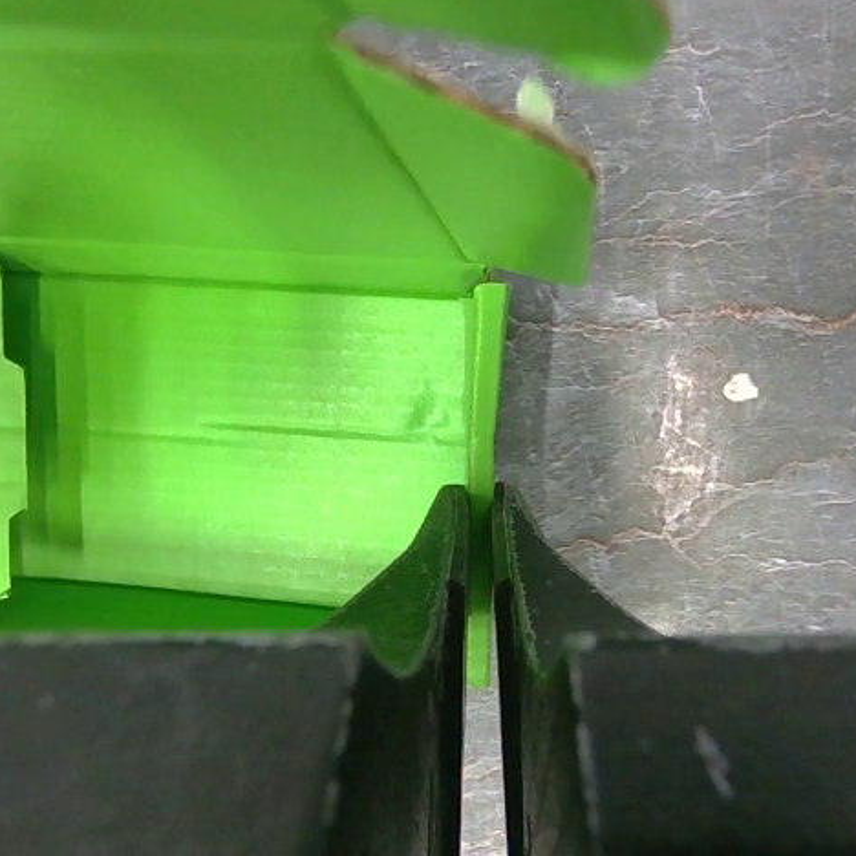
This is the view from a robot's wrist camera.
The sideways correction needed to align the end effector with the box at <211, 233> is 5.5cm left.
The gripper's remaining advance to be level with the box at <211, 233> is 4.3cm.
